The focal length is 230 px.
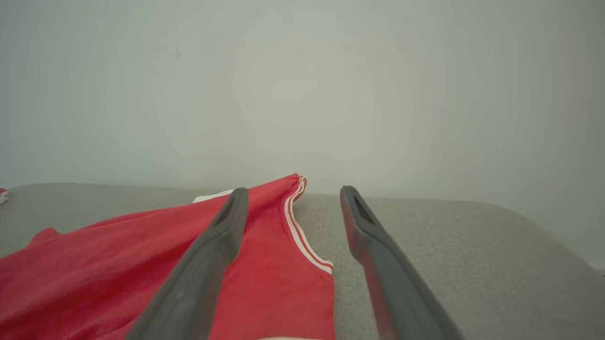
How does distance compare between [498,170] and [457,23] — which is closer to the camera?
[457,23]

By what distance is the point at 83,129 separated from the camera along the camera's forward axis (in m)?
0.589

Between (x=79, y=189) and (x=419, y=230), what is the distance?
1.995ft

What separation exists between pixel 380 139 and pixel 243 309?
0.446 m

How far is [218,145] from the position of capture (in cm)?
56.4

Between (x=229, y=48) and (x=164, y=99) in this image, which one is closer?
(x=229, y=48)

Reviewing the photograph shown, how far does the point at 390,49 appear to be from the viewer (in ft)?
1.462

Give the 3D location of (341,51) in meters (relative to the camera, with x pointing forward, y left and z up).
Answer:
(0.457, -0.076, 0.274)

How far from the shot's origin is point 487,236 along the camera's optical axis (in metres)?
0.316

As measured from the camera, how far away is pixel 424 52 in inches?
17.32

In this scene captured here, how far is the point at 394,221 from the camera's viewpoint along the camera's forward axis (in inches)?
13.52

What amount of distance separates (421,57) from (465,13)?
101 millimetres

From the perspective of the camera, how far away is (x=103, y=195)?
404 millimetres

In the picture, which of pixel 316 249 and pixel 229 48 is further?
pixel 229 48

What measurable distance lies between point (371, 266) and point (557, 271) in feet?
1.117

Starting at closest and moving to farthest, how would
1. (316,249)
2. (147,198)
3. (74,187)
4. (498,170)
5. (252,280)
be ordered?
(252,280)
(316,249)
(147,198)
(74,187)
(498,170)

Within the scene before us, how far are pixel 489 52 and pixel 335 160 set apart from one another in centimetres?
36.2

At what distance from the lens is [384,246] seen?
0.077 metres

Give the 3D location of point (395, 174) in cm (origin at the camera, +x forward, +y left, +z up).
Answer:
(54.4, -21.6, 3.2)

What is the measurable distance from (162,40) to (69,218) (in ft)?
1.308

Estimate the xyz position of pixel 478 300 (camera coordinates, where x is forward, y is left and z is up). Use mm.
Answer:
(220, -171, -110)

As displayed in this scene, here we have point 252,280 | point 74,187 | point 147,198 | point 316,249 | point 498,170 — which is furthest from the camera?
point 498,170

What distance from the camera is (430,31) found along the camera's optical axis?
1.396 feet
